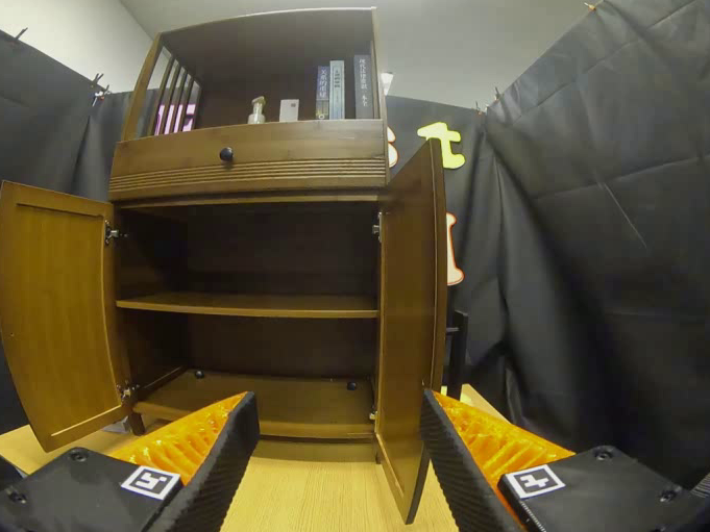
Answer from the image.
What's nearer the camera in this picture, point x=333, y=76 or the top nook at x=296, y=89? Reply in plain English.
Between point x=333, y=76 and the top nook at x=296, y=89, the one more in the foreground is point x=333, y=76.
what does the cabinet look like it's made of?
it looks like it's made of brown wood.
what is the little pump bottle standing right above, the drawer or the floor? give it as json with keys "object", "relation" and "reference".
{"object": "pump bottle", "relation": "above", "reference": "drawer"}
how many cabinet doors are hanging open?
there are two doors hanging open.
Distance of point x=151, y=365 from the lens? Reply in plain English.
Point x=151, y=365 sits 26.7 in from the camera.
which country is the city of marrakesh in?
morocco
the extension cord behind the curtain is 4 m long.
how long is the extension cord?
4 m
